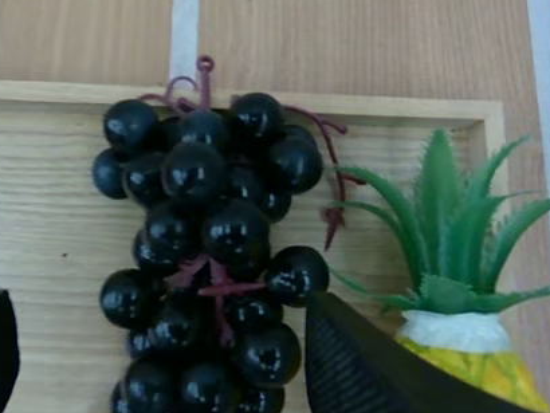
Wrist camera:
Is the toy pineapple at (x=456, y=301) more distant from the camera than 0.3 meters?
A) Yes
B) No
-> B) No
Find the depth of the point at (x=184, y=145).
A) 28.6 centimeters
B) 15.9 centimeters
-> B) 15.9 centimeters
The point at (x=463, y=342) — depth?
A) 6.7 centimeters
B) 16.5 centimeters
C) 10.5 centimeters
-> B) 16.5 centimeters
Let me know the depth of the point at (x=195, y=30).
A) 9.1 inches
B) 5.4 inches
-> A) 9.1 inches
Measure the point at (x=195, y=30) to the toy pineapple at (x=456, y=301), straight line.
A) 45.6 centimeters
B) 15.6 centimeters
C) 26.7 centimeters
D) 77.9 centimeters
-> B) 15.6 centimeters
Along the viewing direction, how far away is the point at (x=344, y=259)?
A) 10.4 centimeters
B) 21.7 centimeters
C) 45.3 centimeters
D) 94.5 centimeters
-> B) 21.7 centimeters
